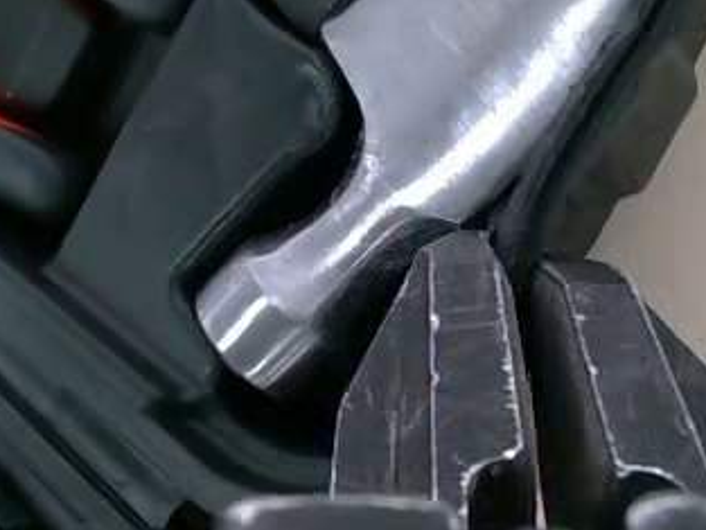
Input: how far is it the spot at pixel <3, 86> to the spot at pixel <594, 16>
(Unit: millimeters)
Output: approx. 107 millimeters
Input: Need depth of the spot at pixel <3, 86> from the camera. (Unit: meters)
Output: approx. 0.155 meters
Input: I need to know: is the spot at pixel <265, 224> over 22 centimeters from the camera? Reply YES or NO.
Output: NO
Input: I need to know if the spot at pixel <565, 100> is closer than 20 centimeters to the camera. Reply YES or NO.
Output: YES
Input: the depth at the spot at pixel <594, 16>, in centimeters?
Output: approx. 8.6 centimeters
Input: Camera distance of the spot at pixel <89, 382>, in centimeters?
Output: approx. 12.7 centimeters
